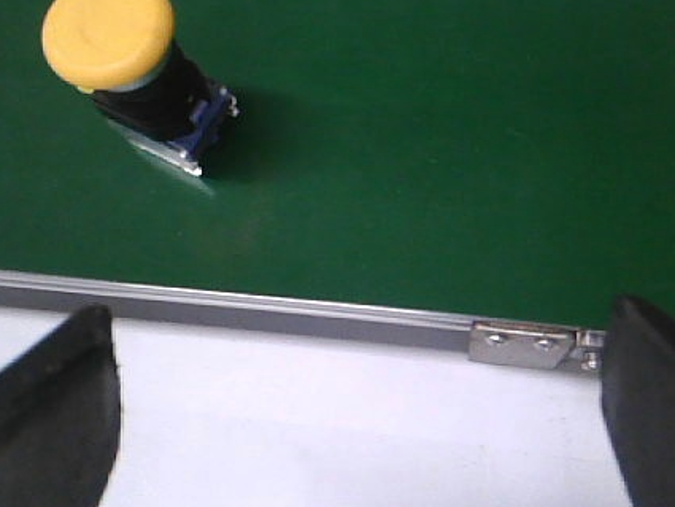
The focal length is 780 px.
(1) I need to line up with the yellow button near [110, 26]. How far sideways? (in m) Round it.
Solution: left: 0.07 m
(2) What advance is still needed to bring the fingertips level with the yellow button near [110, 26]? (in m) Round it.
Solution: around 0.11 m
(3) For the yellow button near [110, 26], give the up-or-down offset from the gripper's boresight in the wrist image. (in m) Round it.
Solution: up: 0.03 m
